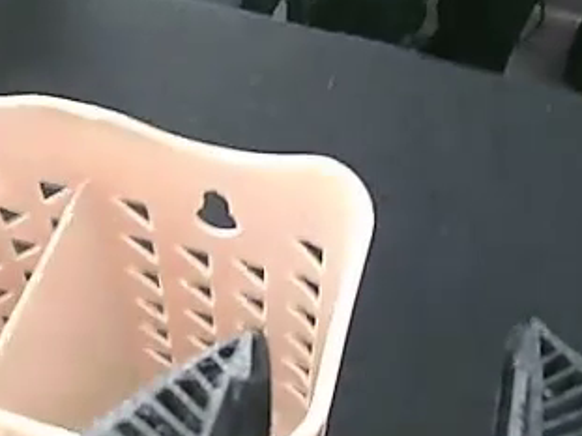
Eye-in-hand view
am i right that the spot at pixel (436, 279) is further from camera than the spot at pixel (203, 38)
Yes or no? no
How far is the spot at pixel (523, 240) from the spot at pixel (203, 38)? ~18 centimeters
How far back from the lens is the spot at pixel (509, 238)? ~35 centimeters
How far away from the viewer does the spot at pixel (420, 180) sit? ~37 centimeters
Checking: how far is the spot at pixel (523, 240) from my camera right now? ~35 centimeters
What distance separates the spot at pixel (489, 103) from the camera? ~39 centimeters
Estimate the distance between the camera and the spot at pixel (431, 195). ~36 centimeters
